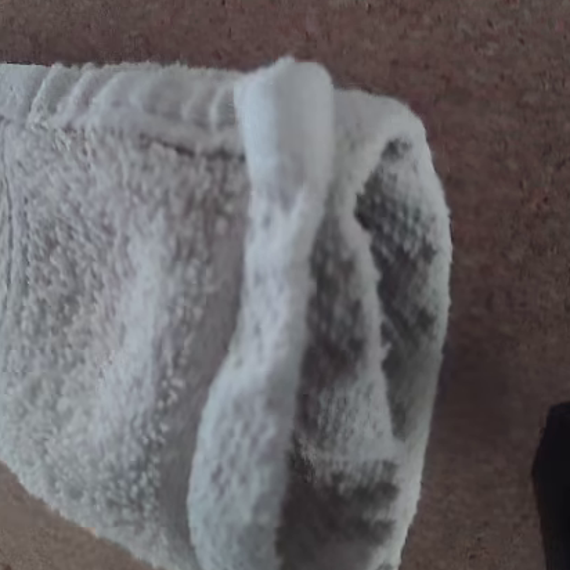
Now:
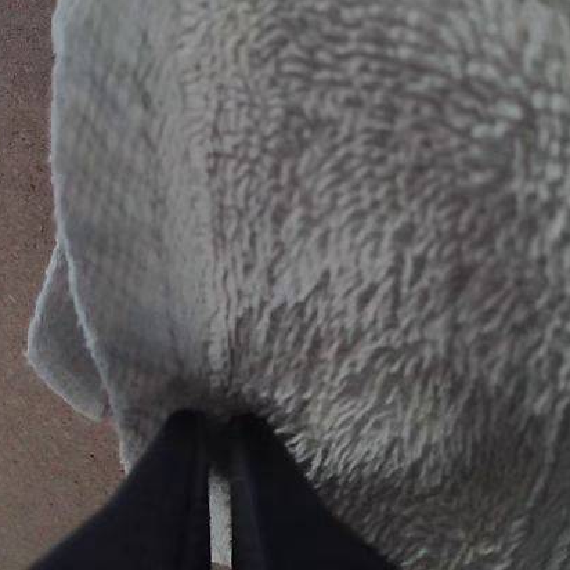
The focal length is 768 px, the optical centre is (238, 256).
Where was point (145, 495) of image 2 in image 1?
on the gripper
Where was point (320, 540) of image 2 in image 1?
on the gripper
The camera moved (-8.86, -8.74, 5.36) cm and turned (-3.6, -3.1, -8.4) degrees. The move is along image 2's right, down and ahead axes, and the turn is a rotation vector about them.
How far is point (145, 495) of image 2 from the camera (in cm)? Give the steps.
In image 1: it moves with the camera, so can't triangulate
Depth ≈ 6.7 cm
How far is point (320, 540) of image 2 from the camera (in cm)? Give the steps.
In image 1: it moves with the camera, so can't triangulate
Depth ≈ 5.7 cm
